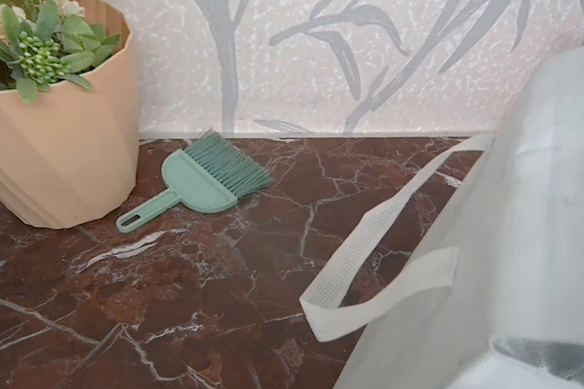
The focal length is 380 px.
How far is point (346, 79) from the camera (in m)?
0.60
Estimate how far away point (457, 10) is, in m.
0.55
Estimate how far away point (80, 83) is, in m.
0.32
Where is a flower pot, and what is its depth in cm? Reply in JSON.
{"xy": [52, 152], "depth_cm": 35.0}
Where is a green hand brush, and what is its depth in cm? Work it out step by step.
Location: (211, 173)
Endpoints: (118, 228), (245, 154)
Size in the image = √((245 - 118)² + (228 - 154)²) = 147 px
Physical size ≈ 18.7 cm
Depth = focal length · physical size / size in the image = 380 · 18.7 / 147 = 48.3 cm
